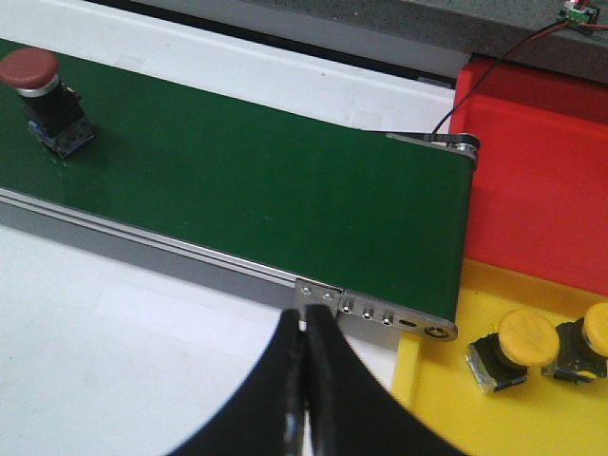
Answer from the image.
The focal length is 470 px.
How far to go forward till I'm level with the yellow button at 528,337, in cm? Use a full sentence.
Measured along the approach axis, the fingertips are short of the yellow button at 528,337 by 16.0 cm.
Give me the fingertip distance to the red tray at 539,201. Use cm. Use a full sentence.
The red tray at 539,201 lies roughly 40.7 cm from the fingertips.
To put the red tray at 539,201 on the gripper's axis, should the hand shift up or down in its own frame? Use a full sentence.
For pointing at the red tray at 539,201, the required vertical shift in the tool frame is down.
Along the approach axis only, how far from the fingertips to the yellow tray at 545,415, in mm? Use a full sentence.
For the fingertips to be even with the yellow tray at 545,415, the arm must advance 177 mm.
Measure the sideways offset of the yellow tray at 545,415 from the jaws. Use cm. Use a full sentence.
With respect to the gripper tips, the lateral displacement of the yellow tray at 545,415 is 17.6 cm to the right.
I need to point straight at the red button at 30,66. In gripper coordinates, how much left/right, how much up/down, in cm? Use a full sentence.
The sideways and vertical offset from the gripper's axis to the red button at 30,66 is 18.4 cm to the left and 5.4 cm up.
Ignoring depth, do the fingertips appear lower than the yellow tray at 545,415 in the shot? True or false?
False.
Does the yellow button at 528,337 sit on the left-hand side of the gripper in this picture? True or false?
False.
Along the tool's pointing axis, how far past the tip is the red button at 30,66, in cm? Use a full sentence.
Ignoring sideways offset, the red button at 30,66 is ahead of the fingertips along the gripper's pointing direction by 22.9 cm.
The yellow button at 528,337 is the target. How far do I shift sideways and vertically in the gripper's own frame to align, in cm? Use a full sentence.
The alignment correction needed for the yellow button at 528,337 in the end effector's frame is 14.2 cm to the right and 10.8 cm down.
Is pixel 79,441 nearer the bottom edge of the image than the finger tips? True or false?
True.
